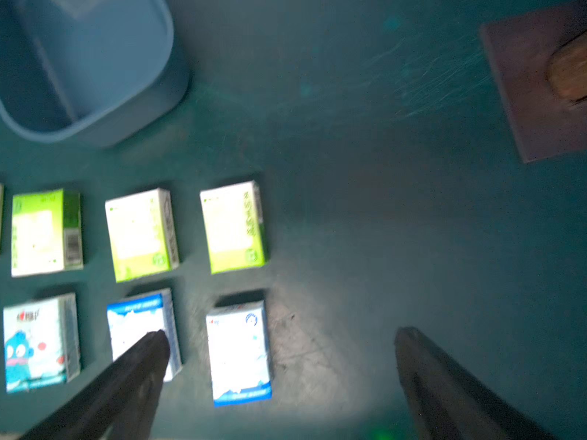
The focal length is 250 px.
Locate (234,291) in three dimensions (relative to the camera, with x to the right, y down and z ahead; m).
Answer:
(-0.062, 0.068, 0.251)

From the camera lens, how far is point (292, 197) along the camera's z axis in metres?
0.261

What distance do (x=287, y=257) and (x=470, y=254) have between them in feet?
0.606

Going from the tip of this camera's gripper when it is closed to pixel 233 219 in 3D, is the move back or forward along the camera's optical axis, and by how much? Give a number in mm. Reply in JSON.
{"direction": "forward", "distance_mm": 135}

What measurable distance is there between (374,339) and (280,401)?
4.26 inches

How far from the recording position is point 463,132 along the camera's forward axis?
10.81 inches

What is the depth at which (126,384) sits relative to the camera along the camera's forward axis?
70 millimetres

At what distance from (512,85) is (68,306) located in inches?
20.23

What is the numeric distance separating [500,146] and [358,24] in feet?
0.644

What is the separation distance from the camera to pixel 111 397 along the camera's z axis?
0.210 ft

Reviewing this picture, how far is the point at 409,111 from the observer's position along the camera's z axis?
0.903 feet

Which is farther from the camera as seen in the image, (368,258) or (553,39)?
(553,39)

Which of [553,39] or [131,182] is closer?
[131,182]

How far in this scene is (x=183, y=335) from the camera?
247 millimetres

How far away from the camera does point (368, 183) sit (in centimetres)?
26.6

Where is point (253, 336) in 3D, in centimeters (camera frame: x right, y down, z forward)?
(-3.7, 9.8, 22.4)

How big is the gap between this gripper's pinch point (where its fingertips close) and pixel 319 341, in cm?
17.0

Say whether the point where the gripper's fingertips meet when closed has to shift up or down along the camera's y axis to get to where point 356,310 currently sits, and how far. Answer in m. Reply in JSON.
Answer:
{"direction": "down", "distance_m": 0.035}

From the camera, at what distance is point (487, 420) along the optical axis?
0.063 metres

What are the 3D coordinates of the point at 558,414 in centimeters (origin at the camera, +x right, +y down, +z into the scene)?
(24.8, 17.0, 25.5)

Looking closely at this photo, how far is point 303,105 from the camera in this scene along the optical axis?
0.269 metres

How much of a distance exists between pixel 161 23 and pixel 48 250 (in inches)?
10.04

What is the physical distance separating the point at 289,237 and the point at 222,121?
0.453ft

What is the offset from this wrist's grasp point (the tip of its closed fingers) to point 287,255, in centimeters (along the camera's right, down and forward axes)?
(-0.5, -1.5, 16.1)
